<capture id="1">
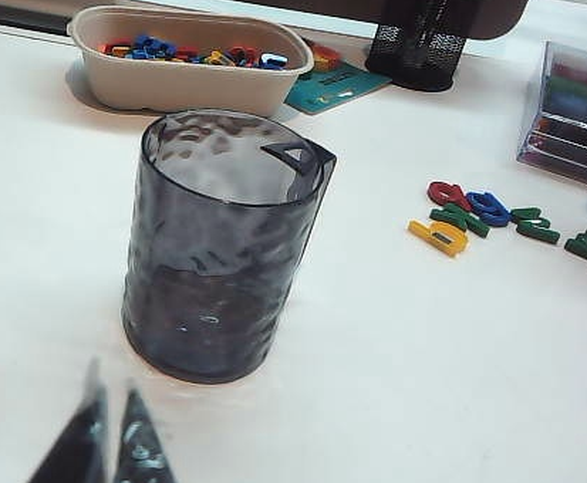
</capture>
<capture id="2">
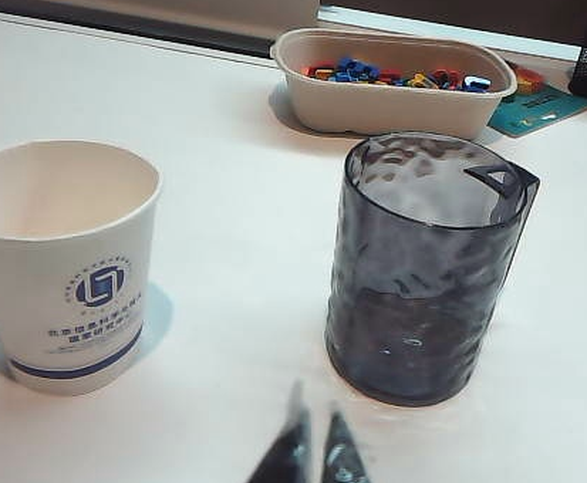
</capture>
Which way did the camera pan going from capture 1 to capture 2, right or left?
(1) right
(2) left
2
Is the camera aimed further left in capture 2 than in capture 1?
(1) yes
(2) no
1
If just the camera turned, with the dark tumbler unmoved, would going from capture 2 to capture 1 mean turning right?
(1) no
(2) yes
2
